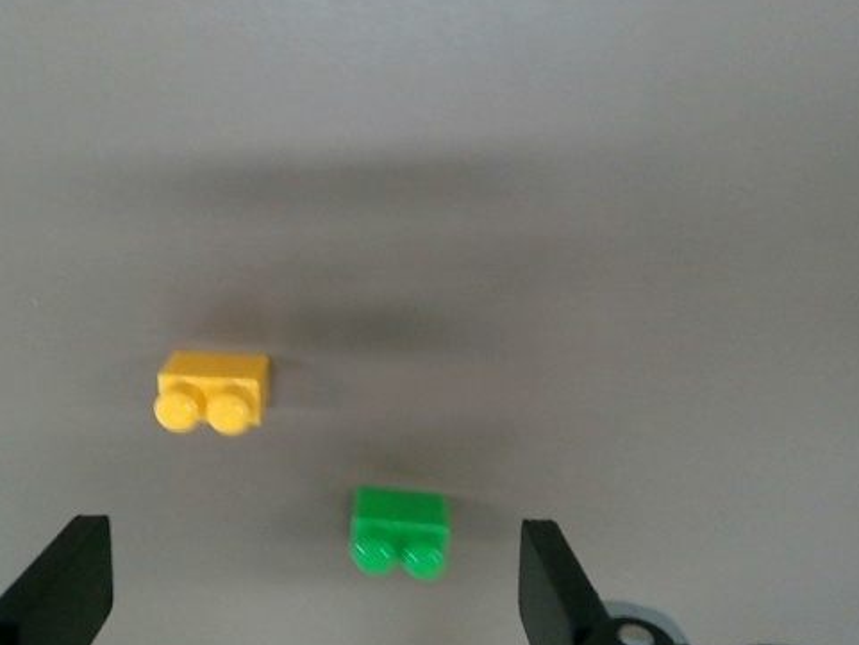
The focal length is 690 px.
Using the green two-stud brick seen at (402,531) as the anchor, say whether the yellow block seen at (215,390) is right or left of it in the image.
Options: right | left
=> left
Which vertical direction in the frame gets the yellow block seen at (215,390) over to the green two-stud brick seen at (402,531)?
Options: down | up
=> down
